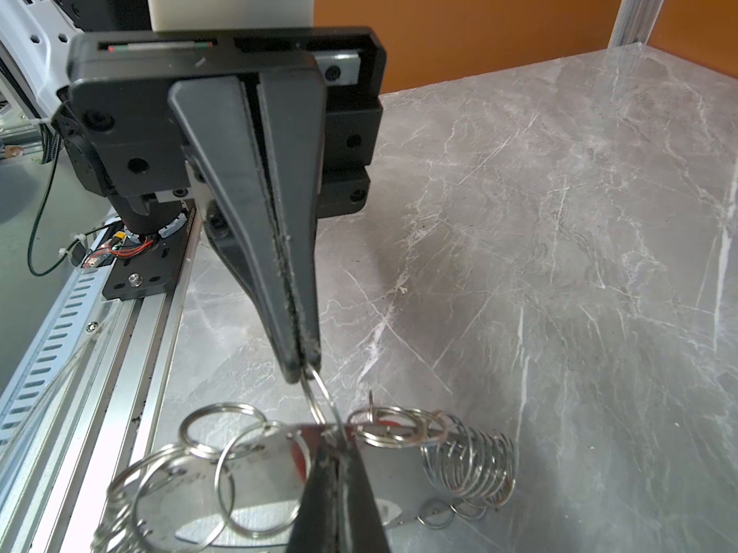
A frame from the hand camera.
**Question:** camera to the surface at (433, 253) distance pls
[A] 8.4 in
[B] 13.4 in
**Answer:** B

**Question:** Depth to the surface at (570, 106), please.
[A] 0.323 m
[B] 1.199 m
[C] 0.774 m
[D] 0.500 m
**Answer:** D

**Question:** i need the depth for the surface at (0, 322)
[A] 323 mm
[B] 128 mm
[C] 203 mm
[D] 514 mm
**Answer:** A

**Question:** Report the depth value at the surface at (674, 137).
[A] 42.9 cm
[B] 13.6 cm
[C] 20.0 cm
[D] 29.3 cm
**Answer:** A

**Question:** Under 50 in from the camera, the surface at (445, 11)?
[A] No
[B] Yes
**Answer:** B

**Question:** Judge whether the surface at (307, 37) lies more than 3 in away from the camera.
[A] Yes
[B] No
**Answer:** A

